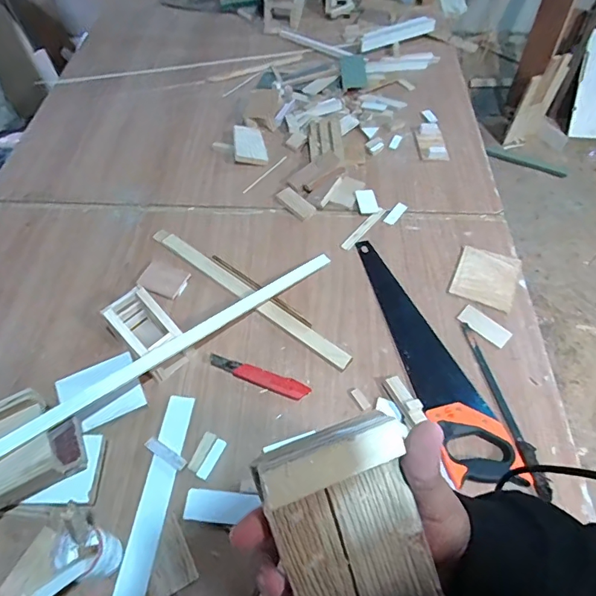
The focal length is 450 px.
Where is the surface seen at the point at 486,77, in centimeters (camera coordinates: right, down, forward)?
(106.3, -124.4, 251.3)

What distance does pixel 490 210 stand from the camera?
3.325 feet

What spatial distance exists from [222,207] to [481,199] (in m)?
0.60

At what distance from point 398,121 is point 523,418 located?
826 mm

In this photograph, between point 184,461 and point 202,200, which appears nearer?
point 184,461

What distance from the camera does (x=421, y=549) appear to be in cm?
24.6

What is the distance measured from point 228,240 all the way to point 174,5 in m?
1.29

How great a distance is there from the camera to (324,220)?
1.00 meters

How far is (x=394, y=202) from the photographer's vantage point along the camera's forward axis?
3.369 feet

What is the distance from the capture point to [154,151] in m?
1.15

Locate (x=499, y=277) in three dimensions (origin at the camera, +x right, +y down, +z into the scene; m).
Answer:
(0.408, -0.042, 0.901)

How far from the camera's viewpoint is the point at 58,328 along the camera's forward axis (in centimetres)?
84.9

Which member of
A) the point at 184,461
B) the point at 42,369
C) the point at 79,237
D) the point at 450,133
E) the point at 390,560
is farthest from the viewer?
the point at 450,133

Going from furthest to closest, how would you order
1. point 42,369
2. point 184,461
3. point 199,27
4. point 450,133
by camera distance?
1. point 199,27
2. point 450,133
3. point 42,369
4. point 184,461

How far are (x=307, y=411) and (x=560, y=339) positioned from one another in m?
1.34

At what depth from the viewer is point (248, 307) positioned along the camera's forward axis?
83.5 cm

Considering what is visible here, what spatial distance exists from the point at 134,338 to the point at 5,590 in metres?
0.38

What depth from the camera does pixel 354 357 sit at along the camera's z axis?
0.81 m

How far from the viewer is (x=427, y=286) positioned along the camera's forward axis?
0.89 meters

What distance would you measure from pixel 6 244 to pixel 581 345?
1.84 meters

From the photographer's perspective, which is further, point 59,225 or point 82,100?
point 82,100

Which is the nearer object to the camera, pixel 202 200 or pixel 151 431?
pixel 151 431

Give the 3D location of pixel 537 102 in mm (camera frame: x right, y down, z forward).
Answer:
(1158, -942, 2152)
